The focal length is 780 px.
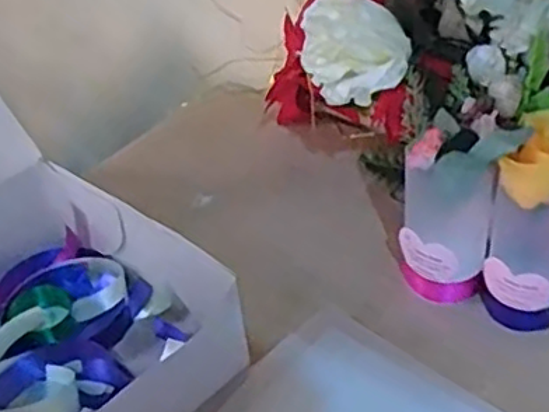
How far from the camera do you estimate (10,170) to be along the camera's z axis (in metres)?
0.55

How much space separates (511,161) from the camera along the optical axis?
0.46 metres

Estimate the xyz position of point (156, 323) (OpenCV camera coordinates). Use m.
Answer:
(-0.081, 0.079, 0.526)

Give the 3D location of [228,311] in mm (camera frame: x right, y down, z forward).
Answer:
(-26, 59, 436)

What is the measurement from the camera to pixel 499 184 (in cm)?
48.2

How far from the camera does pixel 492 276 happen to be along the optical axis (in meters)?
0.51

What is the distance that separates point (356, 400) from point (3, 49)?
0.83 m

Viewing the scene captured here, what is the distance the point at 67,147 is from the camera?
107.2cm

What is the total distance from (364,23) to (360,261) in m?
0.18

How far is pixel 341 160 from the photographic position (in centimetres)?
68.0

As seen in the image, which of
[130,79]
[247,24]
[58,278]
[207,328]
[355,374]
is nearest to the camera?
[207,328]

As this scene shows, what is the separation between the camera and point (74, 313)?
0.53 m

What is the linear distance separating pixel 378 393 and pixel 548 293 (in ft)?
0.41

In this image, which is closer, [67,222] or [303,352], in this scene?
[303,352]

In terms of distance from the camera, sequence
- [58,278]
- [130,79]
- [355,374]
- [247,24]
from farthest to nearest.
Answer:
[130,79] → [247,24] → [58,278] → [355,374]

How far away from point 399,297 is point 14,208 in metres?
0.28

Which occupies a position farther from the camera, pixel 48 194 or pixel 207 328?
pixel 48 194

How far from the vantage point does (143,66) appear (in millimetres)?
925

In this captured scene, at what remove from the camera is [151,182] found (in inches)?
26.28

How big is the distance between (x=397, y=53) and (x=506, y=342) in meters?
0.20

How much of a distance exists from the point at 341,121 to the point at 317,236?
0.18m

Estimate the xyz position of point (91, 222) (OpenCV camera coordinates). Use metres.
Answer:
(-0.135, 0.012, 0.566)
